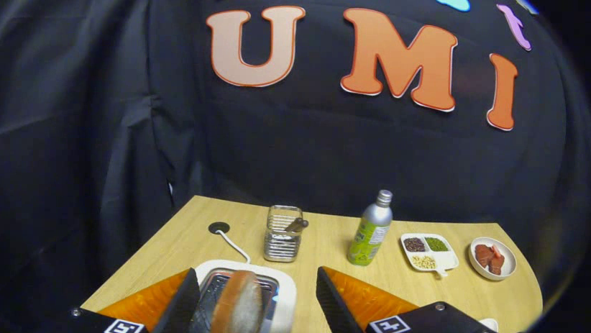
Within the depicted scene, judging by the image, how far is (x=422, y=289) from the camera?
392 millimetres

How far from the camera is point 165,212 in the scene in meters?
0.858

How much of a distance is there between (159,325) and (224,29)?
2.723 ft

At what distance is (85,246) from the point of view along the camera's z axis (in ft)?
1.589

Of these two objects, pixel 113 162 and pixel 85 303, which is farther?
pixel 113 162

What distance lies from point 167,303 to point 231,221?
0.531 meters

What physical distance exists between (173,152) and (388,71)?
0.811 m

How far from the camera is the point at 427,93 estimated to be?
23.11 inches

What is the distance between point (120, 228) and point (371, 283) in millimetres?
804

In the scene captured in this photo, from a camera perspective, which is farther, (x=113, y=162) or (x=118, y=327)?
(x=113, y=162)

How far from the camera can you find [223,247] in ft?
1.594

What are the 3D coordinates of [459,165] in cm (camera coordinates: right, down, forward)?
(56.0, -1.4, 65.2)

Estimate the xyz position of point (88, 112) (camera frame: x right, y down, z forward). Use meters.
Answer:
(-0.587, -0.195, 0.471)

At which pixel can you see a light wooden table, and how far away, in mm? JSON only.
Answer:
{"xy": [323, 252], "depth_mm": 510}

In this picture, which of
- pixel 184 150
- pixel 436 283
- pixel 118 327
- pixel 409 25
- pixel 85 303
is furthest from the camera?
pixel 184 150

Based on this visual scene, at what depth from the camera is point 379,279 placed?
0.431 meters

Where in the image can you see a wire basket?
(283, 233)

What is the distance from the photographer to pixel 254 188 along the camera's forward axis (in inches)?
33.09

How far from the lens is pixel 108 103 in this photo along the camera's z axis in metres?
0.533
